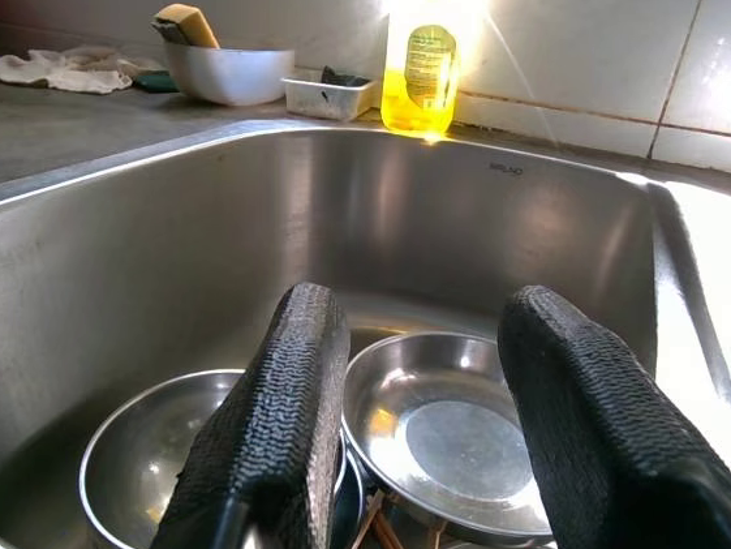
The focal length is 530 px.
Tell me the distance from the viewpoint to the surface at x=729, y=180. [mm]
approximately 449 millimetres
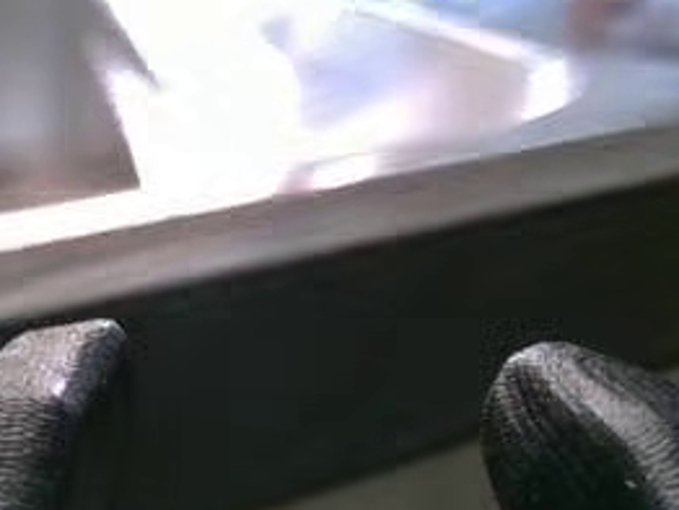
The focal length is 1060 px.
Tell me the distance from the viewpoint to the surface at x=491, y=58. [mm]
approximately 544 millimetres
